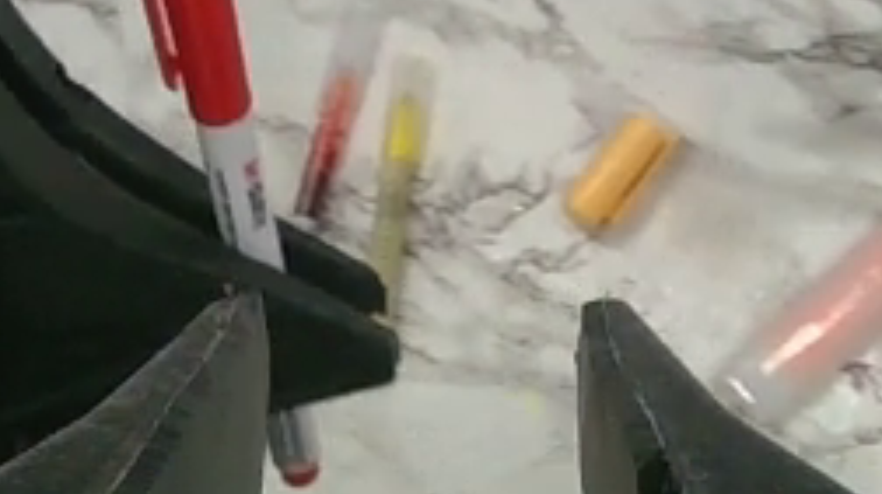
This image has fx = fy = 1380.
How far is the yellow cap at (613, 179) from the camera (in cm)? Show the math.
Real size ≈ 4.3 cm
Opposite edges: (576, 227), (659, 123)
Size in the image = sqrt((659 - 576)^2 + (227 - 123)^2) = 133 px
Depth = focal length * real size / size in the image = 1380 * 4.3 / 133 = 44.6 cm
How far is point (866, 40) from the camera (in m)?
0.452
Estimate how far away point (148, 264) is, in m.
0.235
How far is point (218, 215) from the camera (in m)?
0.249
